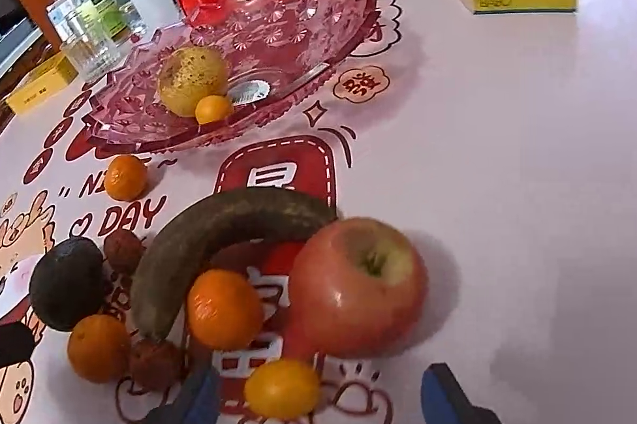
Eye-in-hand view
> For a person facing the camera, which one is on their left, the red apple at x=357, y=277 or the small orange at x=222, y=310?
The red apple
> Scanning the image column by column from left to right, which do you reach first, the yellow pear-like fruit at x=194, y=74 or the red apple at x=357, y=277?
The yellow pear-like fruit
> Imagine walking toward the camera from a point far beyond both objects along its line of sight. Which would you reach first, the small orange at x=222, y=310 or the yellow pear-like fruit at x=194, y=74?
The yellow pear-like fruit
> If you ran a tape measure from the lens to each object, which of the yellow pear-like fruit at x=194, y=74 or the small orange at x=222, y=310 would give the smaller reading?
The small orange
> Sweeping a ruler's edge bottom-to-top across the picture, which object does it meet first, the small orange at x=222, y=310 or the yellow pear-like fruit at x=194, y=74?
The small orange
